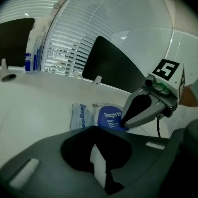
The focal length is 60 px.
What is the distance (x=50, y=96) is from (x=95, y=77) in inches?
9.91

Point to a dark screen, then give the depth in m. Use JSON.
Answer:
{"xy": [112, 63], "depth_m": 0.302}

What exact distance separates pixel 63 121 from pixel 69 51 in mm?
299

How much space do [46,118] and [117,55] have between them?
39.3 cm

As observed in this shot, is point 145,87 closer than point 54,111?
No

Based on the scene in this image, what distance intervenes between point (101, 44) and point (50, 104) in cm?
31.5

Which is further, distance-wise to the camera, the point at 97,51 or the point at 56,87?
the point at 97,51

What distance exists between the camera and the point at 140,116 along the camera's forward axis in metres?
0.102

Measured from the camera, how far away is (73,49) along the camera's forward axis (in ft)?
0.691

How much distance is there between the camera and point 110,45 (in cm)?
22.9

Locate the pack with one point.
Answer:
(80, 117)

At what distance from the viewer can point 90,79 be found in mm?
315

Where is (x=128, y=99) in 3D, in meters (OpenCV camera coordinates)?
(0.081, 0.002, 0.154)

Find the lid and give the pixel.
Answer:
[110,117]

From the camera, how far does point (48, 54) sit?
0.169m

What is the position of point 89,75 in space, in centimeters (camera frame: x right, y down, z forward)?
(-5.0, -12.7, 29.9)

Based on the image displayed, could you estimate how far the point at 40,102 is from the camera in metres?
0.097

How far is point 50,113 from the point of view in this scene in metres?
0.095

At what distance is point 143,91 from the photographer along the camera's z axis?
13.5cm

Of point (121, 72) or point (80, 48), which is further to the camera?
point (121, 72)
